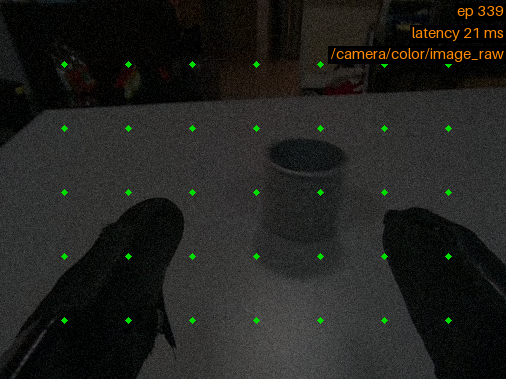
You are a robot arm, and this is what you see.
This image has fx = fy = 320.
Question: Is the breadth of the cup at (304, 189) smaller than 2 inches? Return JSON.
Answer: {"result": false}

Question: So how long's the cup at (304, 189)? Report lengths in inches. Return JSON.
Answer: {"result_in": 4.0}

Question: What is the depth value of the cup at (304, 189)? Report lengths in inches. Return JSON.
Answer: {"result_in": 10.9}

